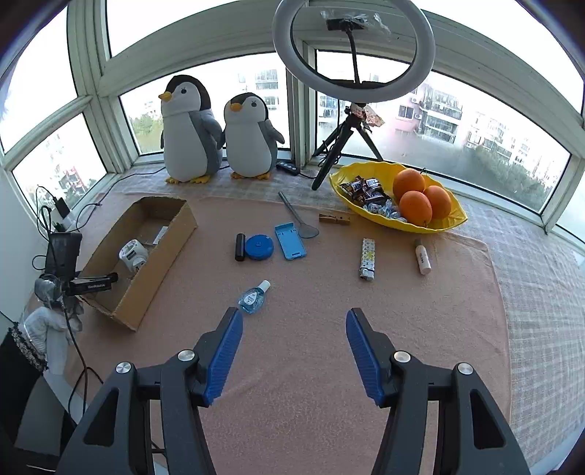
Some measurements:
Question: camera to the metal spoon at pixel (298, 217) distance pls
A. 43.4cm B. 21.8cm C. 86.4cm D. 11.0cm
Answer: A.

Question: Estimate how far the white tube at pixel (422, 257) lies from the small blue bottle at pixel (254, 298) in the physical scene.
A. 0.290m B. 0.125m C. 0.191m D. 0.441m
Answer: A.

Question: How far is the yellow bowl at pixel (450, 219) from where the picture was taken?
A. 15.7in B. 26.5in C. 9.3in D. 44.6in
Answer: A.

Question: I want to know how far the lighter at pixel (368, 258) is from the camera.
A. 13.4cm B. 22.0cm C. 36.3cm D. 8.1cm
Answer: C.

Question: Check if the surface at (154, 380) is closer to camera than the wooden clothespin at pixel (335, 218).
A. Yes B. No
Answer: A.

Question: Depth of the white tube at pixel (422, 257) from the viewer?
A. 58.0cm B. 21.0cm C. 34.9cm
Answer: C.

